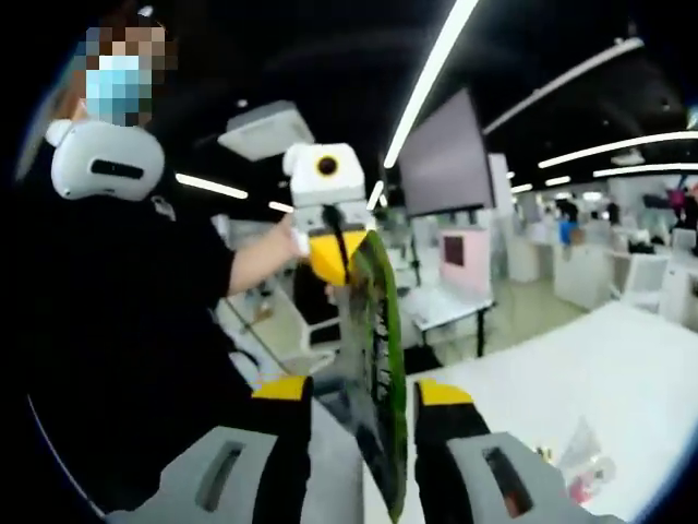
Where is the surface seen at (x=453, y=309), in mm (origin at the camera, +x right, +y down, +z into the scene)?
(286, 116, 695)

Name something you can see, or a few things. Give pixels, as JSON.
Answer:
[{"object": "flat green packet", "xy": [382, 360]}]

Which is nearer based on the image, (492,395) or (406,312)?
(492,395)

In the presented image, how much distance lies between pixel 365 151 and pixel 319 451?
4259 millimetres

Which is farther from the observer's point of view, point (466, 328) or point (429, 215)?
point (466, 328)

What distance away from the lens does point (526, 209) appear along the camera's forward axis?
406.8 centimetres

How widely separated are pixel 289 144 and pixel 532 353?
10.016ft

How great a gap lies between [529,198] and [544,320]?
3.48 meters

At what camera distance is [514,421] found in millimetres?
327

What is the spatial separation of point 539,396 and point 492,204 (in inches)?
18.85

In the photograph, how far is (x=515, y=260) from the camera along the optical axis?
3096 millimetres

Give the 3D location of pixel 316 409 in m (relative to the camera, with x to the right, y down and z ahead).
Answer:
(-0.082, 0.241, 0.352)

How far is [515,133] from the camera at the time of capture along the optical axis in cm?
297.0

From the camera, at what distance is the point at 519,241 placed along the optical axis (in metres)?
2.95

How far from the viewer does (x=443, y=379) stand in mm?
553

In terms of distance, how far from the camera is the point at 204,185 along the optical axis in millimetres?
3057

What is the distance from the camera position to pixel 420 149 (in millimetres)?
806

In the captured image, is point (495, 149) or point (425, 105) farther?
point (495, 149)
